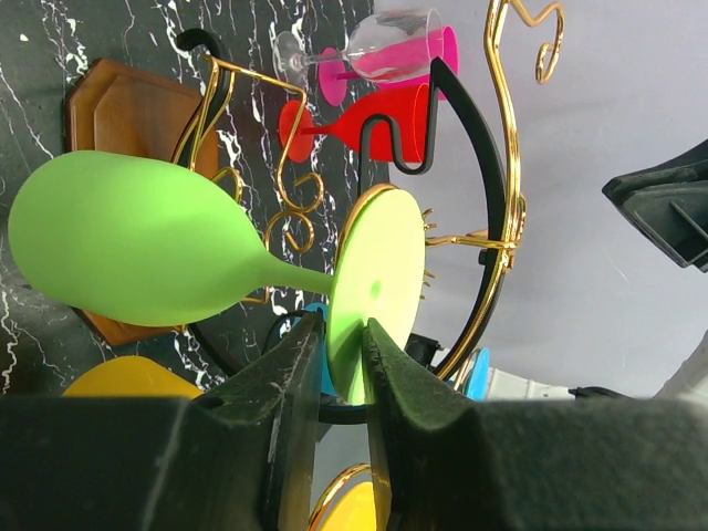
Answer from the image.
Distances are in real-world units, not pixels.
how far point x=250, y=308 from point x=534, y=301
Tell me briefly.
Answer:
distance from point x=250, y=308 to point x=534, y=301 is roughly 565 mm
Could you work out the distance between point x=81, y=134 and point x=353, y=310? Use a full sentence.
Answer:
The segment joining point x=81, y=134 and point x=353, y=310 has a length of 274 mm.
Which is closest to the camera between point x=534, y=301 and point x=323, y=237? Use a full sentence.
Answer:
Of the two, point x=534, y=301 and point x=323, y=237, the one nearest the camera is point x=323, y=237.
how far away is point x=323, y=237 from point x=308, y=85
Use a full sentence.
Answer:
A string stretched from point x=308, y=85 to point x=323, y=237 would measure 201 mm.
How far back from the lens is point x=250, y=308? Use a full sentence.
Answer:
Seen from the camera, point x=250, y=308 lies at a depth of 494 mm.
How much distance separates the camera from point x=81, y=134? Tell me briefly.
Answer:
Along the camera's viewing axis, point x=81, y=134 is 299 mm out.
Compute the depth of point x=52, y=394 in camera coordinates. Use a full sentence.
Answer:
The estimated depth of point x=52, y=394 from the camera is 308 mm.
